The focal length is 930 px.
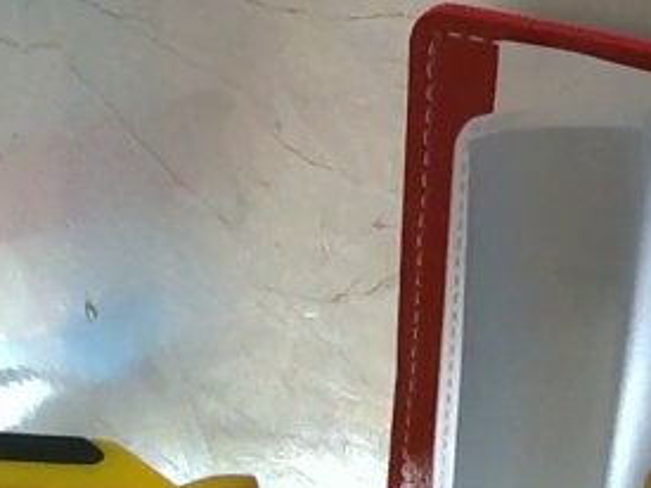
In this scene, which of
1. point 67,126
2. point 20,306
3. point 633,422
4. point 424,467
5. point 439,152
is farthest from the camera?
point 20,306

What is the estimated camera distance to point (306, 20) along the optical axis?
142 millimetres

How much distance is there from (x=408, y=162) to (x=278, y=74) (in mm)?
29

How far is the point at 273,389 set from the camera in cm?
17.8

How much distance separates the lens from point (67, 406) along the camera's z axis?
24.5cm

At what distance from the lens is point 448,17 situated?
0.119 metres

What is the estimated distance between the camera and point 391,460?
0.519 feet

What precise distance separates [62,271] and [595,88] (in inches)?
6.03

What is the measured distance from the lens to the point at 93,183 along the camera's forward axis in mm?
203

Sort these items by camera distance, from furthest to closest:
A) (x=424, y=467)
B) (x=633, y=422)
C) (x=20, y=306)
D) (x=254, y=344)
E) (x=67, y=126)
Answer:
1. (x=20, y=306)
2. (x=67, y=126)
3. (x=254, y=344)
4. (x=424, y=467)
5. (x=633, y=422)

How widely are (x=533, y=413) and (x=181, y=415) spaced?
0.115m

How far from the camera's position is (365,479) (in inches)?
6.51

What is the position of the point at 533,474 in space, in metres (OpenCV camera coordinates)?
(0.024, 0.026, 0.107)

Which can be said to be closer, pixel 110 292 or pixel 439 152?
pixel 439 152

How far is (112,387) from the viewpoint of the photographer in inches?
8.82

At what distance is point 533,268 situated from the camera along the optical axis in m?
0.100

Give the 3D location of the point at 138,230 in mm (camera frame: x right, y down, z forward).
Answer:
(-37, -3, 195)

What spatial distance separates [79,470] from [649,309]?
9.8 centimetres

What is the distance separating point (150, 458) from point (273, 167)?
9.3cm

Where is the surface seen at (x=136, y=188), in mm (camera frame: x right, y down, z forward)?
(-37, -11, 191)

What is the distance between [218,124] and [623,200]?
3.46 inches

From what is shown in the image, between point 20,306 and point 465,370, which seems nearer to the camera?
point 465,370
